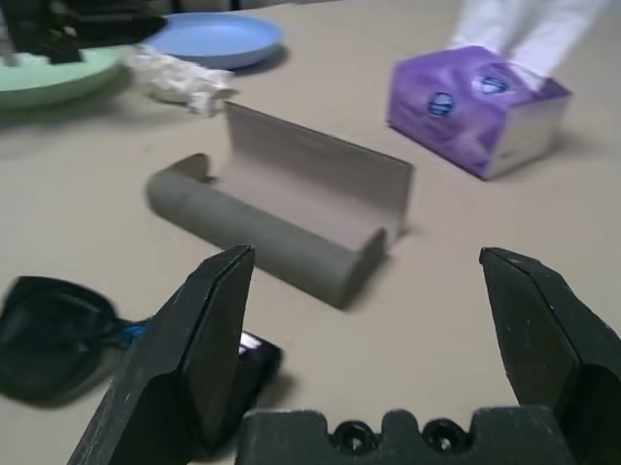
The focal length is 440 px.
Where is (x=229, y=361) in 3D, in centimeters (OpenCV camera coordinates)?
(-1.9, 3.0, 10.3)

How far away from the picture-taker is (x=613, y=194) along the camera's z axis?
338 mm

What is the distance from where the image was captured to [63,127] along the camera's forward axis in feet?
1.25

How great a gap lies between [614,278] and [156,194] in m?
0.29

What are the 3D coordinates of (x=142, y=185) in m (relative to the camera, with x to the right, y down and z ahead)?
(-0.120, -0.034, 0.316)

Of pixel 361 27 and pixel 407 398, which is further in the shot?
pixel 361 27

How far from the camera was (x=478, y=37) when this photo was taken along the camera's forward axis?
359mm

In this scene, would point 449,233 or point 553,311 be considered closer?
point 553,311

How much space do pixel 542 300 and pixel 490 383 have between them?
5.04 inches

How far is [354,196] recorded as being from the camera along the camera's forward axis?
0.988 ft

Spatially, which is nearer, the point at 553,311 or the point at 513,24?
the point at 553,311

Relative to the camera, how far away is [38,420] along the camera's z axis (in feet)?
0.58

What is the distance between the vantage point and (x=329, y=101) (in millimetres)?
455

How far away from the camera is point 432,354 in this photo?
212 millimetres

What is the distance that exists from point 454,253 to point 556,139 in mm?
229

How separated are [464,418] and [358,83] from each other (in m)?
0.40

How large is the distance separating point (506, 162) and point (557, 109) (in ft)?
0.23

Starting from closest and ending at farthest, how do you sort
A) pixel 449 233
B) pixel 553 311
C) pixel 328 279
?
pixel 553 311
pixel 328 279
pixel 449 233

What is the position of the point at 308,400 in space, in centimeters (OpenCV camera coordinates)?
(-0.1, 7.3, 19.1)

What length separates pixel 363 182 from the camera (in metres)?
0.29

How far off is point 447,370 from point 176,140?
284 millimetres

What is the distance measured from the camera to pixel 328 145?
29.0 cm

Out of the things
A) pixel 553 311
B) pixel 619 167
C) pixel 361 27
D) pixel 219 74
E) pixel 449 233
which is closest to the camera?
pixel 553 311
